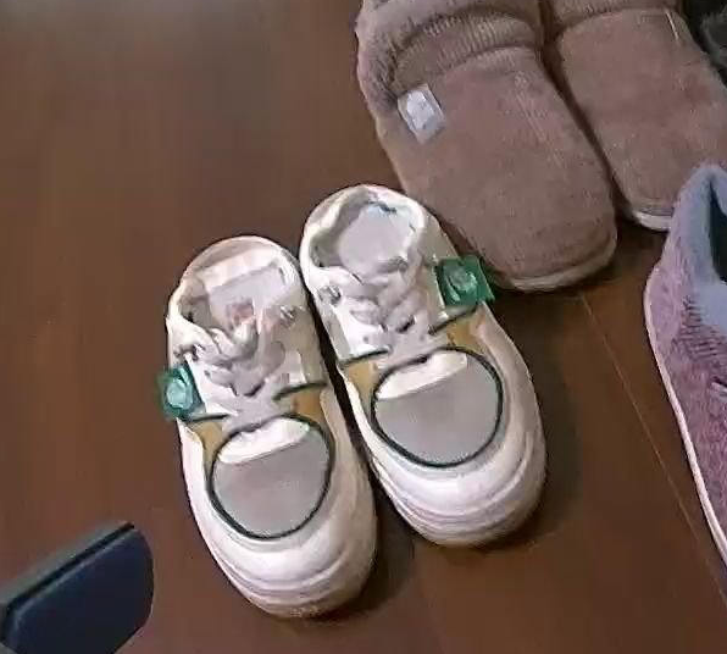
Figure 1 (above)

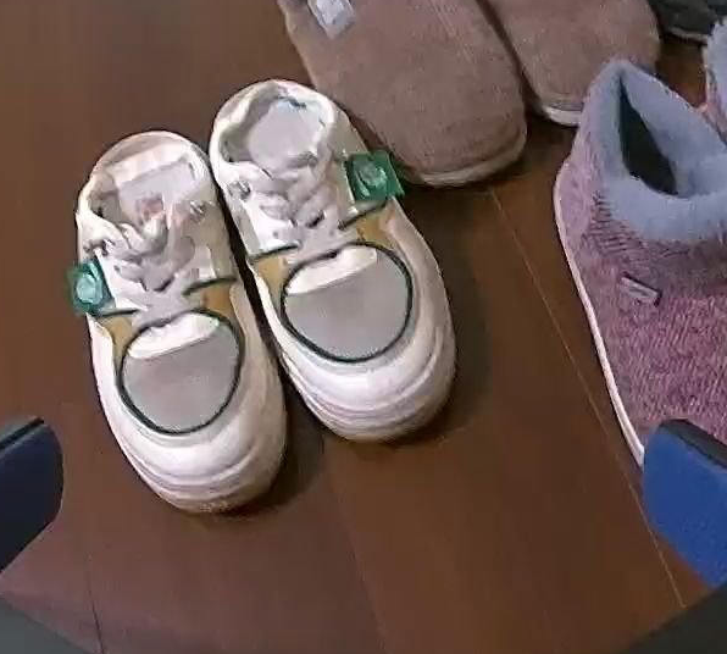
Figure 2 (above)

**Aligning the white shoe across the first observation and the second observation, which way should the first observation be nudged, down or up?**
Up.

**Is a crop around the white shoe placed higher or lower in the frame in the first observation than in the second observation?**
Lower.

